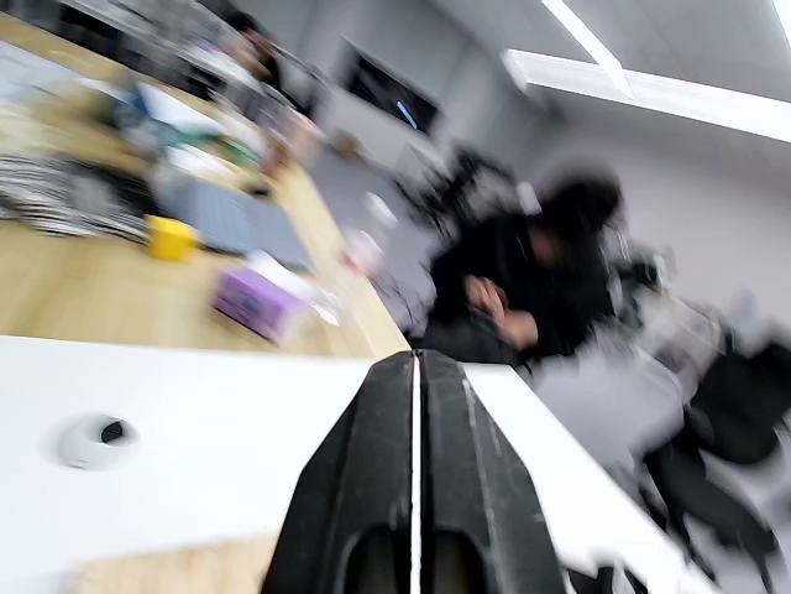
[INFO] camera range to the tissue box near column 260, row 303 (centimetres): 53
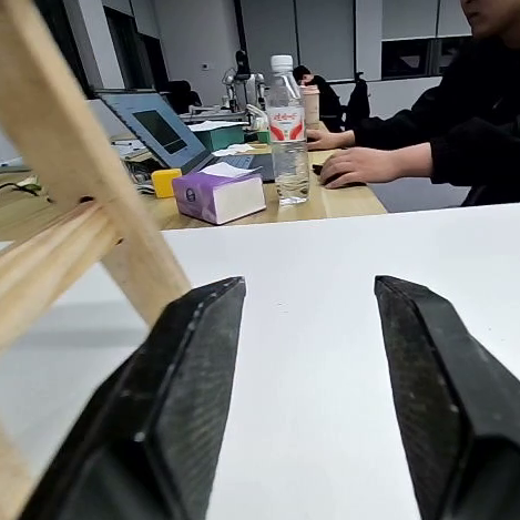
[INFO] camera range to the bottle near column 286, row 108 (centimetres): 52
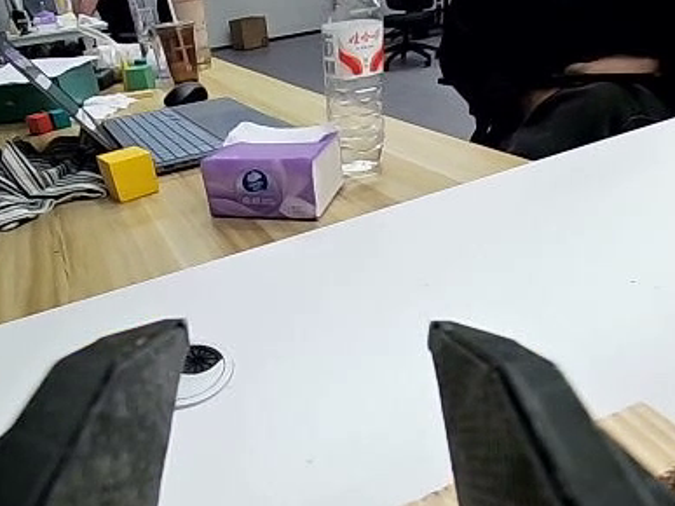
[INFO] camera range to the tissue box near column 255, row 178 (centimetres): 50
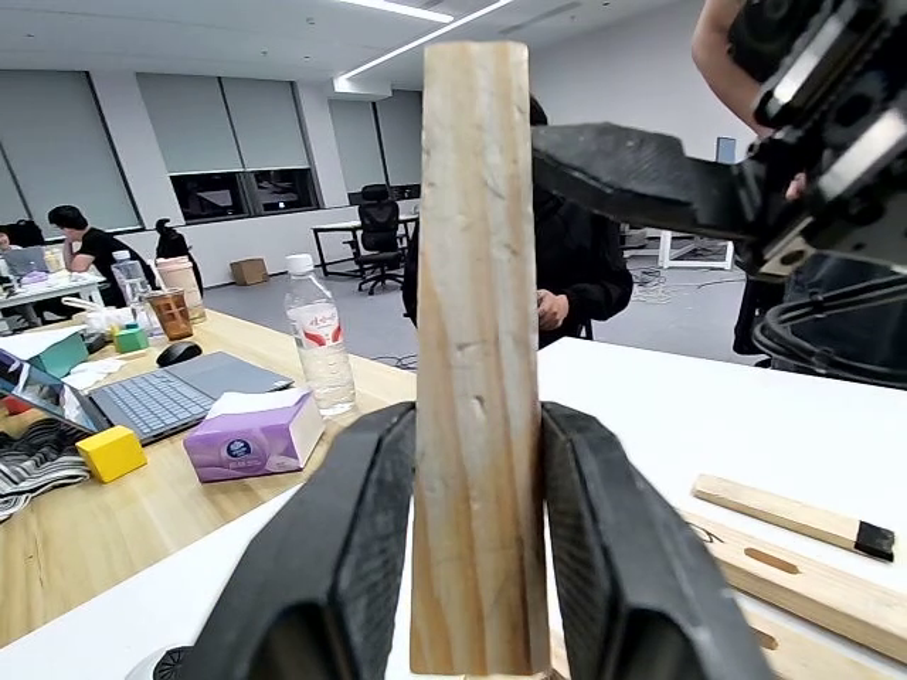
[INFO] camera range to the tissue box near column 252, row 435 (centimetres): 47
